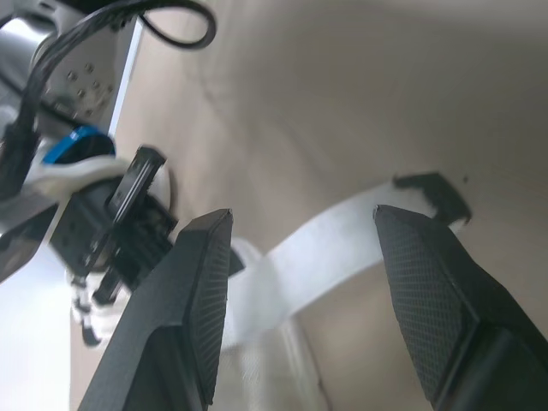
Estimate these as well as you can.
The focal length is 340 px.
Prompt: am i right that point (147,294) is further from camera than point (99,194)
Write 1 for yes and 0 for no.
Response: 0

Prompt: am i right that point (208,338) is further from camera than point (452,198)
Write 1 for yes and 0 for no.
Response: 0

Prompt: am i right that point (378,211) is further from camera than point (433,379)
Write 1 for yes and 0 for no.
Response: 1

